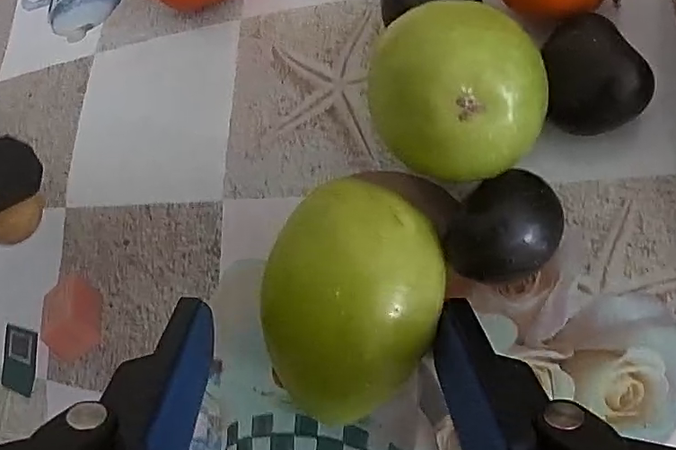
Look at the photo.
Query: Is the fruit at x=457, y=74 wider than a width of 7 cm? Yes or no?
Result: no
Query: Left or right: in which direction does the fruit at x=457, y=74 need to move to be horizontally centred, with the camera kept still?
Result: left
